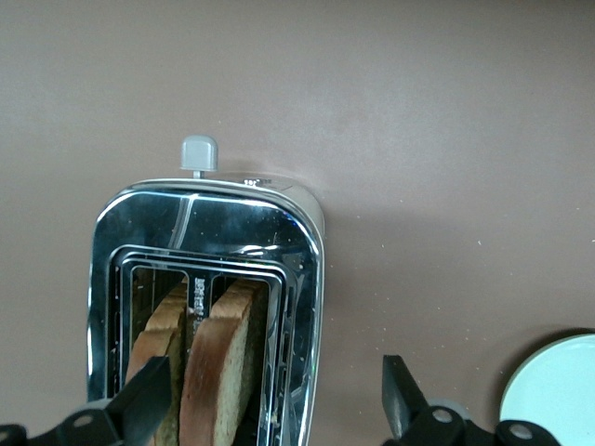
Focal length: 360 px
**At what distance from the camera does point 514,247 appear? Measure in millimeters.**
393

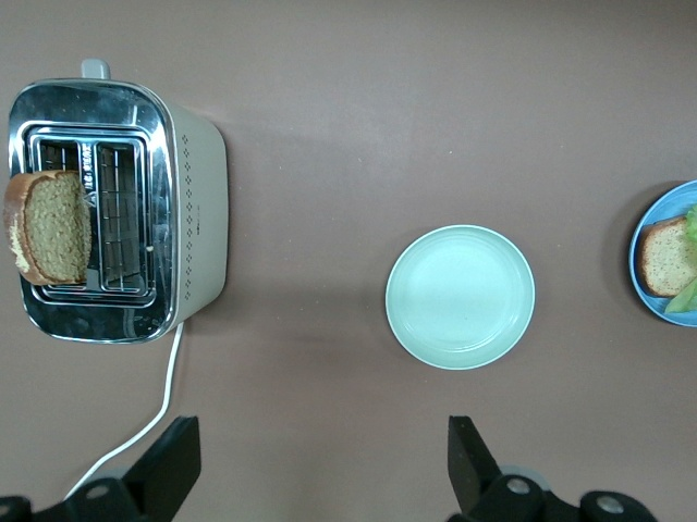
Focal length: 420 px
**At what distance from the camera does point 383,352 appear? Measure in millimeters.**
598

